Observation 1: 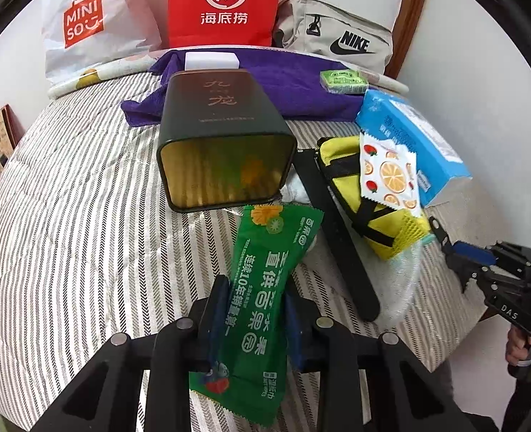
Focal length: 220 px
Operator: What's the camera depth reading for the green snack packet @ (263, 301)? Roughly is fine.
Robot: 103 millimetres
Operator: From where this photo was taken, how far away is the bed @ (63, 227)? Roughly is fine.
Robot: 121 millimetres
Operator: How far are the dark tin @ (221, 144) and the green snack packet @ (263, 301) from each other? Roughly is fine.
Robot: 83 millimetres
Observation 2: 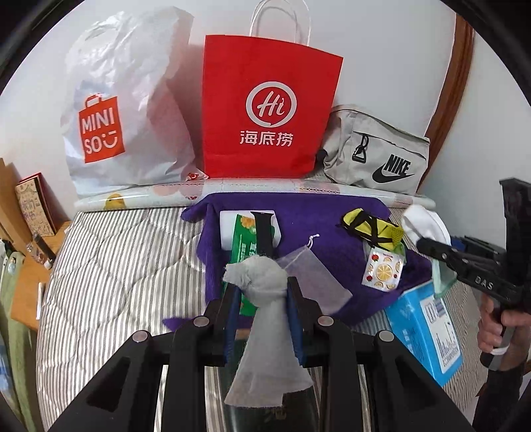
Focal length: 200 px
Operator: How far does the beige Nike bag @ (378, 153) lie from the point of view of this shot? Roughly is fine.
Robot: 365 millimetres
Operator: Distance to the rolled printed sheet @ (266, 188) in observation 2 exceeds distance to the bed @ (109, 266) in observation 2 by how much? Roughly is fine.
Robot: 95 millimetres
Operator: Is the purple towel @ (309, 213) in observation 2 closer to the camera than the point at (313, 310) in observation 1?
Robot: No
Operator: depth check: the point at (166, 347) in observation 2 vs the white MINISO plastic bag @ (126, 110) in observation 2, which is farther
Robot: The white MINISO plastic bag @ (126, 110) in observation 2
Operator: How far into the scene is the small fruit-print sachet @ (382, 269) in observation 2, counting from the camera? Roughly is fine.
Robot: 271 millimetres
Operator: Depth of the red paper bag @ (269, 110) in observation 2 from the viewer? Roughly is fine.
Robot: 295 millimetres
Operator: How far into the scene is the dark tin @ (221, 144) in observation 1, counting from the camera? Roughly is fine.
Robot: 110 millimetres
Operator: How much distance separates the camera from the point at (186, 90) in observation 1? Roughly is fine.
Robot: 134 millimetres
